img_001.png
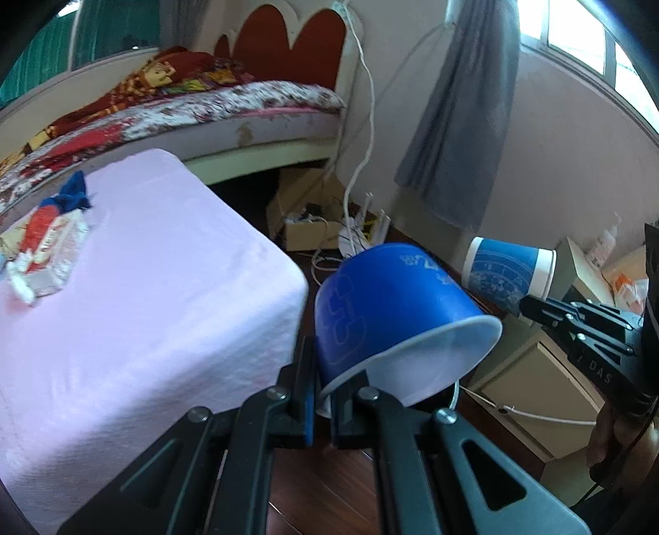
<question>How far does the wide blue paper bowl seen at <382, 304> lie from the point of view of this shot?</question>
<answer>8.6 cm</answer>
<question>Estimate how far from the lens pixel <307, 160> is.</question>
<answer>91.5 cm</answer>
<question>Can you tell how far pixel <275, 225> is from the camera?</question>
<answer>89.8 cm</answer>
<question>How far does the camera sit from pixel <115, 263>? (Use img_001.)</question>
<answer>19.0 cm</answer>
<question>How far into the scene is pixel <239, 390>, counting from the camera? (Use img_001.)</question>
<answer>21.6 cm</answer>
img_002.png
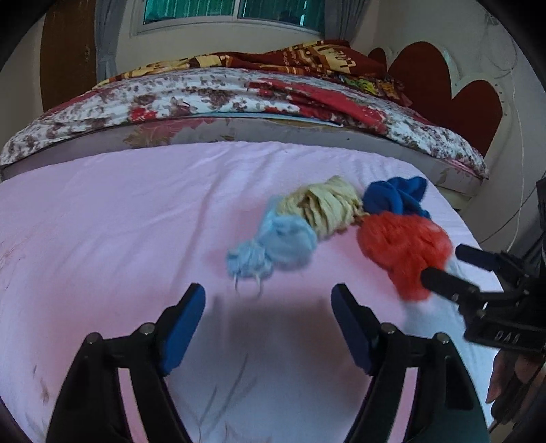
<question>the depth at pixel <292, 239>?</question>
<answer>14.2 cm</answer>
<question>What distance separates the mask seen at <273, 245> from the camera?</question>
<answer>14.9 cm</answer>
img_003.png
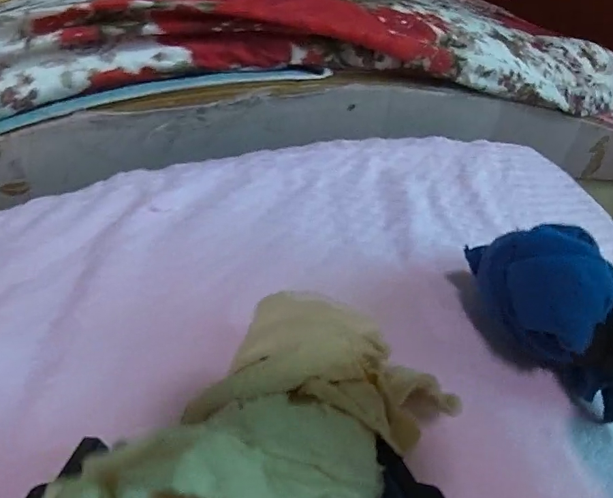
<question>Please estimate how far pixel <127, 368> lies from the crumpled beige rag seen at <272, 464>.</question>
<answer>8.5 cm</answer>
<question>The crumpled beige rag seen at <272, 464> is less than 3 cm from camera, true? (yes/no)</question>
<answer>no</answer>
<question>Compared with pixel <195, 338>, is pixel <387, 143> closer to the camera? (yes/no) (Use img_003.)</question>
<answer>no</answer>
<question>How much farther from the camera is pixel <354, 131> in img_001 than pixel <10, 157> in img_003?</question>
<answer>68.3 cm</answer>
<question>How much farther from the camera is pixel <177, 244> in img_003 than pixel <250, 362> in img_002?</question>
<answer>6.5 cm</answer>
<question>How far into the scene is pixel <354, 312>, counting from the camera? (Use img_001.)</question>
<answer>9.2 cm</answer>
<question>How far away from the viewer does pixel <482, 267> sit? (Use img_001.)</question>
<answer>18.9 cm</answer>
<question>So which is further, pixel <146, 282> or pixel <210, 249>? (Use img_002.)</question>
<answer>pixel <210, 249></answer>
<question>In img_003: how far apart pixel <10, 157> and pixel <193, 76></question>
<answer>13.3 cm</answer>
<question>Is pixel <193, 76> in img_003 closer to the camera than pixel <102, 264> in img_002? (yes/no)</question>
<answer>no</answer>
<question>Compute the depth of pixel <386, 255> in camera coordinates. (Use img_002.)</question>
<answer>16.6 cm</answer>
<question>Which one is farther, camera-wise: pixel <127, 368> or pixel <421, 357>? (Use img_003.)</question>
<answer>pixel <421, 357></answer>
